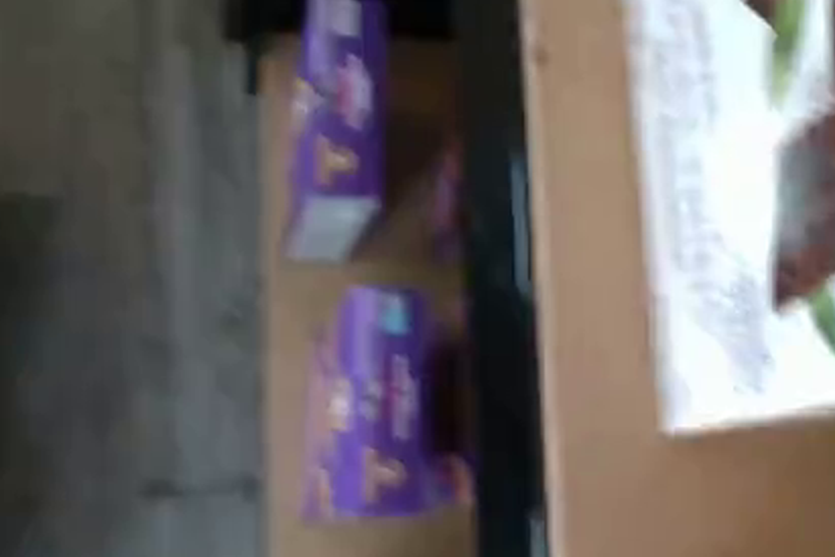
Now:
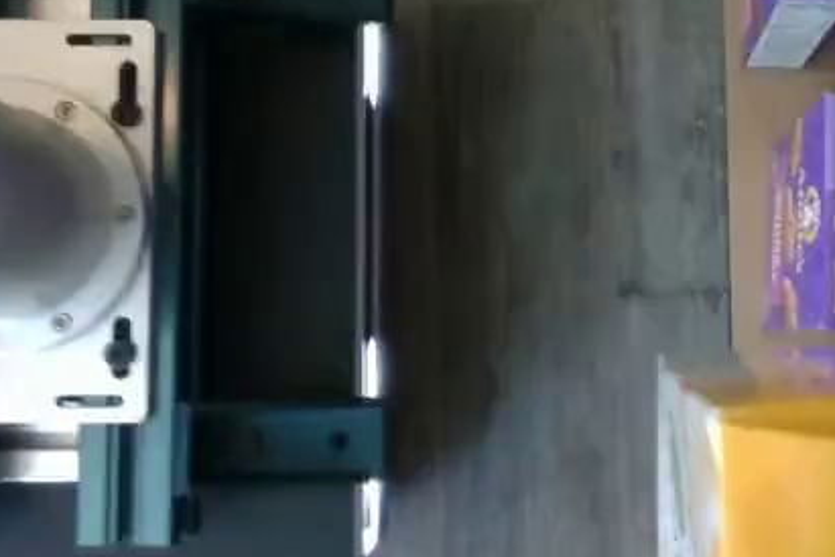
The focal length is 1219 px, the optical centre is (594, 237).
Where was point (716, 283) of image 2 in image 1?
[251, 475]
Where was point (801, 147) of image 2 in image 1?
[336, 337]
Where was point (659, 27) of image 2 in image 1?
[196, 219]
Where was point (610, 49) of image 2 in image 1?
[143, 240]
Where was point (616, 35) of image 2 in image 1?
[150, 226]
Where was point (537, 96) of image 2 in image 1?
[60, 287]
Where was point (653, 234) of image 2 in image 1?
[186, 429]
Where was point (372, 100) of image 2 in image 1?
out of view
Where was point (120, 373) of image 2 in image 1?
out of view
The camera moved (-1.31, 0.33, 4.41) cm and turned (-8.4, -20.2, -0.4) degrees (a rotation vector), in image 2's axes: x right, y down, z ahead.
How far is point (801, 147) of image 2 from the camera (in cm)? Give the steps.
Match in image 1: (336, 337)
Lens distortion: small
Without the rotation = (336, 337) rotated by (8.4, 20.2, 0.4) degrees = (772, 156)
Disparity in x = 772 - 801 = -29 px
Pixels from centre = 772 - 594 = 178 px
Depth = (focal length * move right - pixels from centre * move ahead) / disparity = (1219 * (-1.31) - 178 * 4.41) / (-29) = (-1596.89 - 784.98) / (-29) = -2381.87 / (-29) = 82.1 cm
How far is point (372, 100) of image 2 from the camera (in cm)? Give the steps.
Match in image 1: out of view, so can't triangulate
Depth ≈ 70.0 cm
